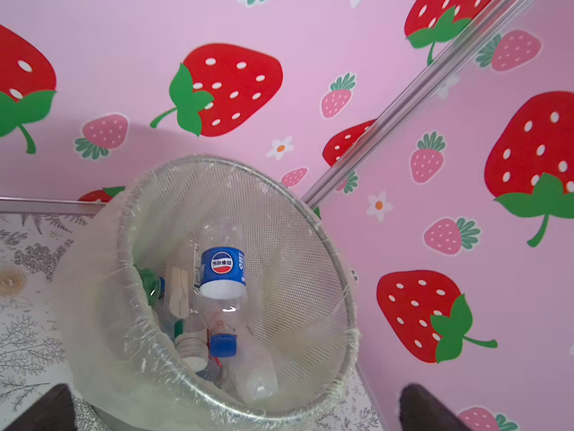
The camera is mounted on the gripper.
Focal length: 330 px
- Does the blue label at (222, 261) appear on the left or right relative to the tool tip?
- left
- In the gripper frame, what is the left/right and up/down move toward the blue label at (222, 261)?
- 0.019 meters to the left, 0.154 meters down
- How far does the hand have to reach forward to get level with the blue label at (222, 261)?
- 0.288 meters
